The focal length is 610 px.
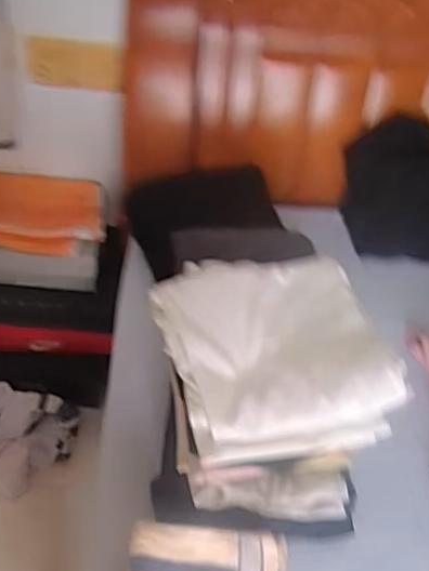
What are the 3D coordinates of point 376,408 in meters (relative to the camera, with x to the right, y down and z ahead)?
(0.177, 0.139, 0.666)

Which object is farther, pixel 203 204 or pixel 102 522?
pixel 102 522

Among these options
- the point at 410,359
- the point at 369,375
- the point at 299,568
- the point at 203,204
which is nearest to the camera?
the point at 369,375

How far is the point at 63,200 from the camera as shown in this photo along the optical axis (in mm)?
1280

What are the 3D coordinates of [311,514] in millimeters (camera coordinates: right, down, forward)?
(119, 284, 723)

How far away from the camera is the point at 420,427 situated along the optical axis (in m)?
0.87

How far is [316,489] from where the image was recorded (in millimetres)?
721

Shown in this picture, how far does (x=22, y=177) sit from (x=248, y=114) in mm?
480

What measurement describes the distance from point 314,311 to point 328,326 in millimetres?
24

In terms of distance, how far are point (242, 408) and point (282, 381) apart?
2.24 inches

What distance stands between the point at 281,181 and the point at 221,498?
2.427 feet

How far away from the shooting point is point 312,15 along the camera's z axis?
1.02m

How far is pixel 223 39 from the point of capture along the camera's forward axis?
1010mm

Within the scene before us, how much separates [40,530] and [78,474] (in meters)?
0.15

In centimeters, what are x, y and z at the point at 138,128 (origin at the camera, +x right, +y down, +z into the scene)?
(-15.0, -29.4, 120.5)

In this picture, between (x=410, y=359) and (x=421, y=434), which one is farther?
(x=410, y=359)

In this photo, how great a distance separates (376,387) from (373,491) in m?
0.22

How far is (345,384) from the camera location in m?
0.66

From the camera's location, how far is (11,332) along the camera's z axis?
4.565 ft

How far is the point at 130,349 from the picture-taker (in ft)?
4.04

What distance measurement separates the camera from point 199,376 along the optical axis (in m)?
0.69

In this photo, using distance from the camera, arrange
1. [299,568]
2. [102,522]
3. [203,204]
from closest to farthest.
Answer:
1. [299,568]
2. [203,204]
3. [102,522]

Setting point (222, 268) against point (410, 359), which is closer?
point (222, 268)
